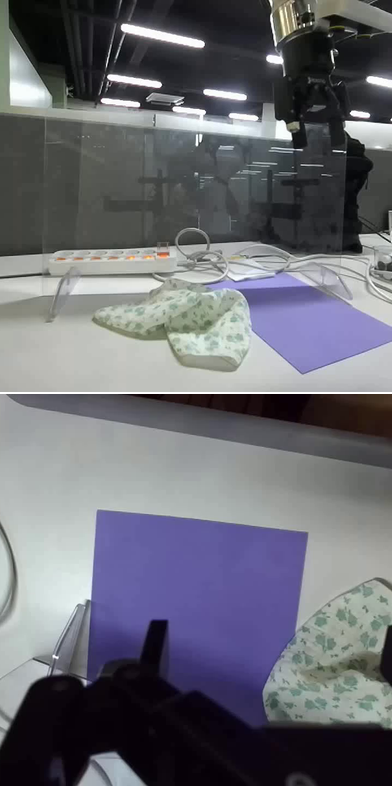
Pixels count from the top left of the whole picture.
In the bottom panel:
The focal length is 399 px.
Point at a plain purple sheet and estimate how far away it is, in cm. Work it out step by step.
Pixel: (195, 579)
Edge pixels: (91, 605), (294, 629)
Size in the image = √((294 − 91)² + (629 − 605)²) = 204 px
True size ≈ 25.4 cm
Depth = focal length × true size ÷ size in the image = 399 × 25.4 ÷ 204 = 49.7 cm
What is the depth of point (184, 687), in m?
0.51
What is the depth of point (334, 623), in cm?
46.0
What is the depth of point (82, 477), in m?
0.48
